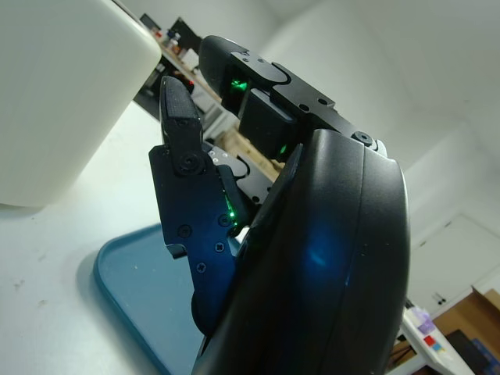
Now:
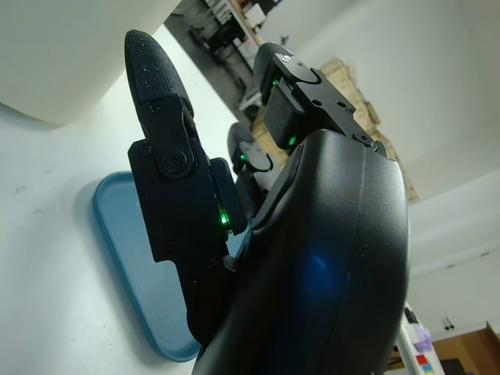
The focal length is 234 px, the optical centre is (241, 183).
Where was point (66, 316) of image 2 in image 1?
out of view
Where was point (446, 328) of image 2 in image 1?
[439, 303]
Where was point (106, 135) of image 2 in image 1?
[88, 204]
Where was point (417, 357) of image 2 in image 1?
[425, 339]
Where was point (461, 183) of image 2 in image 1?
[407, 168]
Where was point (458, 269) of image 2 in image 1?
[430, 245]
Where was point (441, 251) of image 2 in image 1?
[411, 232]
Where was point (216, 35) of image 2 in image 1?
[157, 82]
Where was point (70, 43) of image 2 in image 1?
[53, 127]
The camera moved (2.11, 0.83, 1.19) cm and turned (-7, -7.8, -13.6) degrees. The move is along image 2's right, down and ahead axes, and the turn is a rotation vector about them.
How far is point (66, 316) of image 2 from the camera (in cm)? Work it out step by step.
In image 1: out of view, so can't triangulate
Depth by eye ≈ 14.1 cm
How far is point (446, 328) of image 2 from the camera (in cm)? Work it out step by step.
In image 1: (439, 303)
Lens distortion: too large to triangulate
Depth by eye ≈ 268.2 cm
